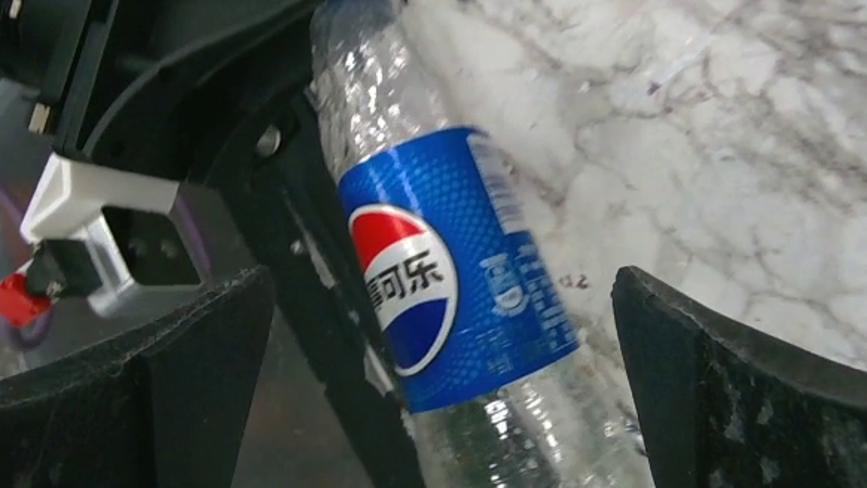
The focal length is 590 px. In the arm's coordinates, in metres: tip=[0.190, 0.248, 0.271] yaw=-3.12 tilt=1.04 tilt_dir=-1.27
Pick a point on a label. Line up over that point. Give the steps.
Label: pixel (464, 299)
Going straight down, the gripper lands at: (484, 275)
Offset right in the image ≈ -0.005 m
Offset up in the image ≈ -0.007 m
Image right, in the arm's axes = (cos(yaw), sin(yaw)) = (cos(-3.12), sin(-3.12)) = (-1.000, -0.022)
Image up, in the arm's axes = (-sin(yaw), cos(yaw)) = (0.022, -1.000)
Move = offset right × image right + offset up × image up = -0.005 × (-1.000, -0.022) + (-0.007) × (0.022, -1.000) = (0.005, 0.007) m
Target = tip + move = (0.190, 0.248) + (0.005, 0.007) = (0.195, 0.255) m
Length of the move = √(0.005² + 0.007²) = 0.009 m
Already lined up (within 0.02 m)? 0.009 < 0.02, so yes
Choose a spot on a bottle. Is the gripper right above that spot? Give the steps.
Bottle: pixel (530, 464)
Going straight down, the gripper lands at: (484, 275)
Offset right in the image ≈ 0.012 m
Offset up in the image ≈ -0.054 m
Image right, in the arm's axes = (cos(yaw), sin(yaw)) = (cos(-3.12), sin(-3.12)) = (-1.000, -0.022)
Image up, in the arm's axes = (-sin(yaw), cos(yaw)) = (0.022, -1.000)
Move = offset right × image right + offset up × image up = 0.012 × (-1.000, -0.022) + (-0.054) × (0.022, -1.000) = (-0.013, 0.054) m
Target = tip + move = (0.190, 0.248) + (-0.013, 0.054) = (0.177, 0.302) m
Length of the move = √((-0.013)² + 0.054²) = 0.056 m
Lined up (within 0.02 m)? 0.056 ≥ 0.02, so no
